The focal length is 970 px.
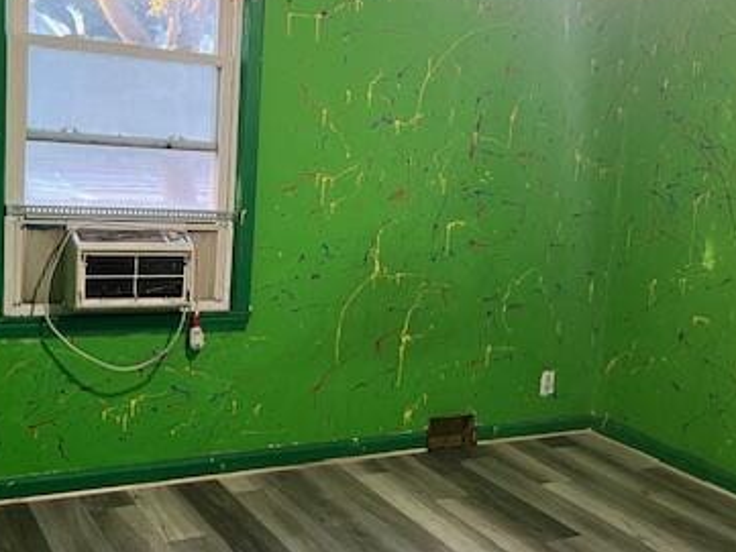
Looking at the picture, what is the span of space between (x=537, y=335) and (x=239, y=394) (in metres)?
1.44

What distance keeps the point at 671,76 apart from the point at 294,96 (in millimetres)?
1715

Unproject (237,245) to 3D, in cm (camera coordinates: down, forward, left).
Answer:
(-11, 365, 49)

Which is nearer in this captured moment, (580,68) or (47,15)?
(47,15)

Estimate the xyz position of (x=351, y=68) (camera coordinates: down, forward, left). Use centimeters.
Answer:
(-80, 373, 6)

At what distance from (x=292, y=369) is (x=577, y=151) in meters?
1.64

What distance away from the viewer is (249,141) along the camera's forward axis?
3.59 meters

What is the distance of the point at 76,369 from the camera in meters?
3.45

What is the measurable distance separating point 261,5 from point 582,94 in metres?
1.56

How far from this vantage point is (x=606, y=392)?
180 inches

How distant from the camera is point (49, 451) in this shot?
3438 millimetres

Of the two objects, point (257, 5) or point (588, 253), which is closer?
point (257, 5)

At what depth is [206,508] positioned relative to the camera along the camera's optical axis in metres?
3.45

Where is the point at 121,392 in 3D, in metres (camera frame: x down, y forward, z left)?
(0.42, 3.54, 0.90)

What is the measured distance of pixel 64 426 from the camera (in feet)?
11.3

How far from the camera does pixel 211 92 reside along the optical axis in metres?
3.56

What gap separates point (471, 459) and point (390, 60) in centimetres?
171

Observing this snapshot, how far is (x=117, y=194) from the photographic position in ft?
11.4

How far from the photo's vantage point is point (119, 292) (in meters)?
3.37

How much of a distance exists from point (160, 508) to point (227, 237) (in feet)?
3.32

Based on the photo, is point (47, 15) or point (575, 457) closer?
point (47, 15)
